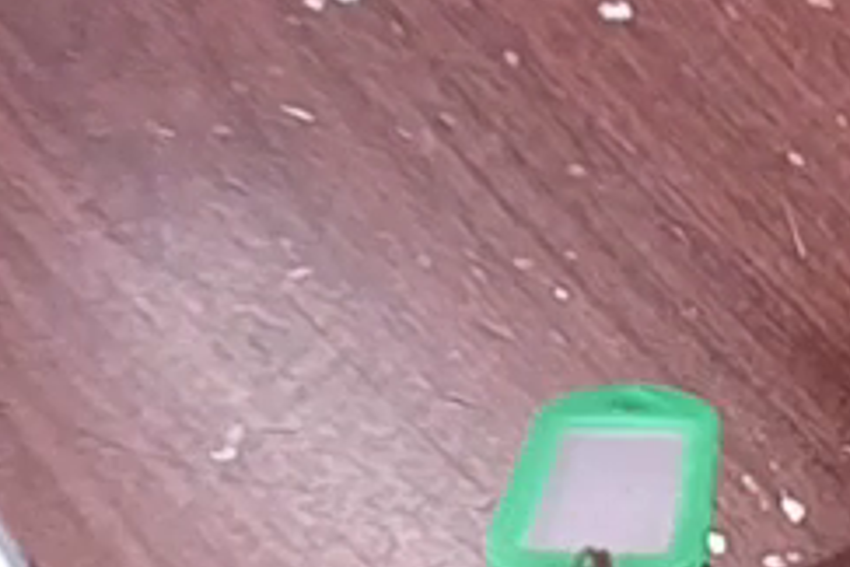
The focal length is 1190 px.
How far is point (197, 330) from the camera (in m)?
0.206
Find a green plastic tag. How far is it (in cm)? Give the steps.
Pixel: (613, 477)
Opposite edges: (509, 483), (710, 510)
Size in pixels = sqrt((710 - 509)^2 + (510 - 483)^2) = 203 px
Actual size: about 2.1 cm
Distance = focal length * actual size / size in pixels = 1190 * 2.1 / 203 = 12.3 cm
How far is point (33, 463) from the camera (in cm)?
20.8
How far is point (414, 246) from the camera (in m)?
0.199
